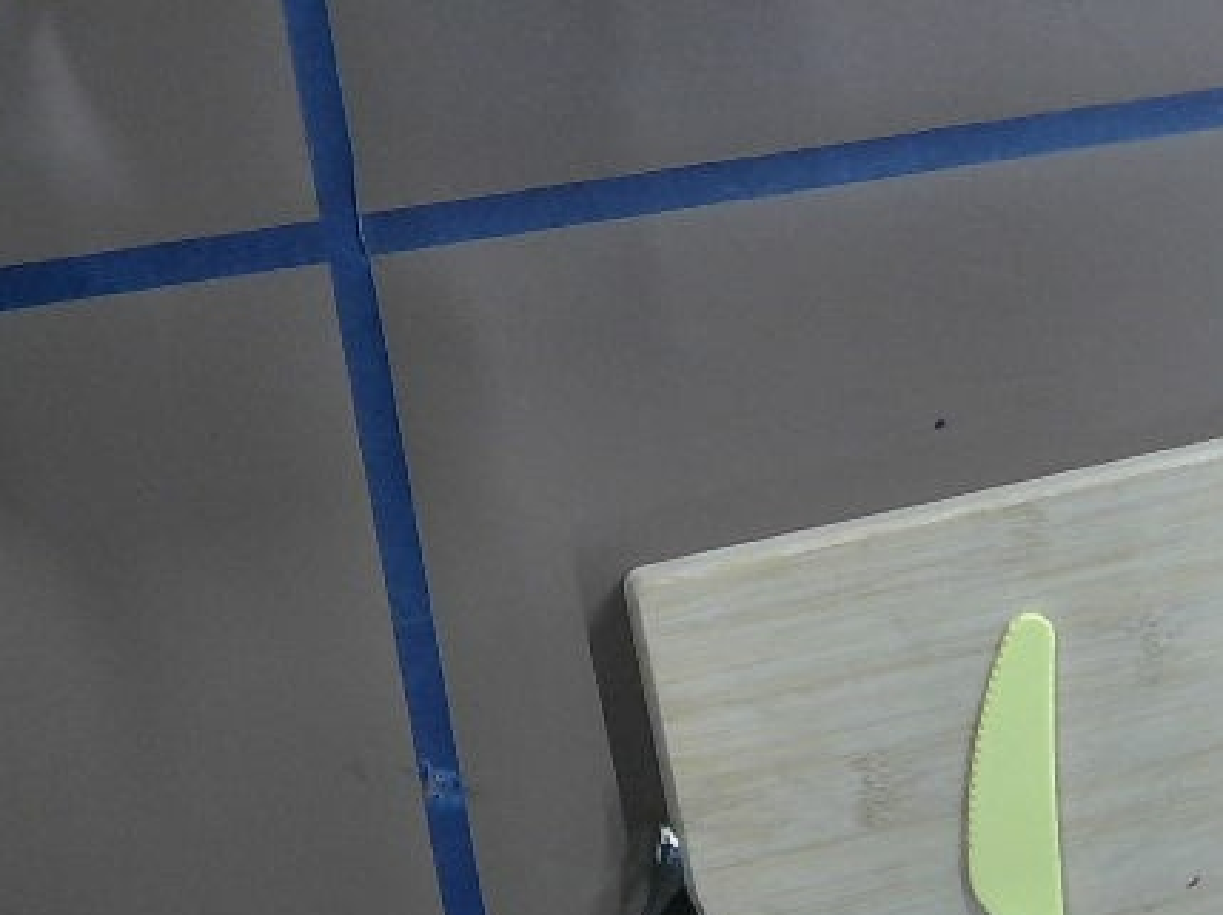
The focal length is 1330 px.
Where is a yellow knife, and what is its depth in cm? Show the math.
Pixel: (1010, 825)
Edges: (973, 883), (1058, 876)
Size in pixels = √((1058 − 973)² + (883 − 876)²) = 85 px
True size ≈ 2.2 cm
Distance from the camera = focal length × true size ÷ size in pixels = 1330 × 2.2 ÷ 85 = 34.4 cm
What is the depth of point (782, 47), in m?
0.321
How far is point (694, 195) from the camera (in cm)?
32.1
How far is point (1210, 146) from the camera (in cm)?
33.4
